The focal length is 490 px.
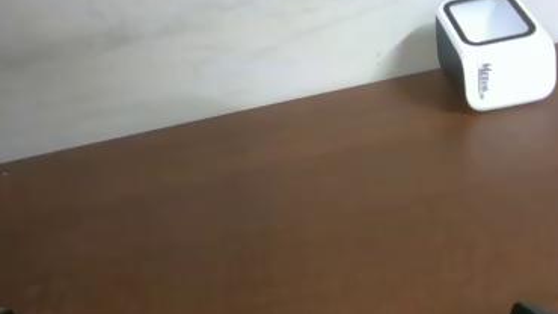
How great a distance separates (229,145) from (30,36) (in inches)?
10.94

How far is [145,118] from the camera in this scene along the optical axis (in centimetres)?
64.6

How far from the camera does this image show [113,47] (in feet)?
1.959

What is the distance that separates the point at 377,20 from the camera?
604 mm

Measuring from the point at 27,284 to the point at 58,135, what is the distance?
0.281m

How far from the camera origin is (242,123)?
2.017 ft

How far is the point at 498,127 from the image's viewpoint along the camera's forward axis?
0.483 m

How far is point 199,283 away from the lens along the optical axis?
37.6 cm

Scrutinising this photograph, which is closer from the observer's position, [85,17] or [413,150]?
[413,150]

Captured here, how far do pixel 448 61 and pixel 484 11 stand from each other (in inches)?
2.53

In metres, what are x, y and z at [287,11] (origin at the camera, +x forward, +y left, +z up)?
(0.591, -0.010, 0.175)

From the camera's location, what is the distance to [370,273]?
34.9 cm

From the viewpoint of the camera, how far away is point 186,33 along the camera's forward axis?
0.595 metres

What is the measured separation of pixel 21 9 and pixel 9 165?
0.686 ft

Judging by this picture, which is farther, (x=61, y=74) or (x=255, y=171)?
(x=61, y=74)

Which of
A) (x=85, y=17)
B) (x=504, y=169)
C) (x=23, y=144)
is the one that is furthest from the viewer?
(x=23, y=144)

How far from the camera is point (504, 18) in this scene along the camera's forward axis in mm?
524

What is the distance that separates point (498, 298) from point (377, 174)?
17.0 centimetres

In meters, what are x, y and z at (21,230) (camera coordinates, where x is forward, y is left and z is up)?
(0.497, 0.266, -0.076)

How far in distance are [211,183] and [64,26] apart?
276mm

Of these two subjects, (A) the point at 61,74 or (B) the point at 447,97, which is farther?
(A) the point at 61,74

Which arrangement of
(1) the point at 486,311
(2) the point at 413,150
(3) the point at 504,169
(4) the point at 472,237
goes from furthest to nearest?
1. (2) the point at 413,150
2. (3) the point at 504,169
3. (4) the point at 472,237
4. (1) the point at 486,311

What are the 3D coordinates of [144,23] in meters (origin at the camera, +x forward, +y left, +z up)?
(0.585, 0.163, 0.160)
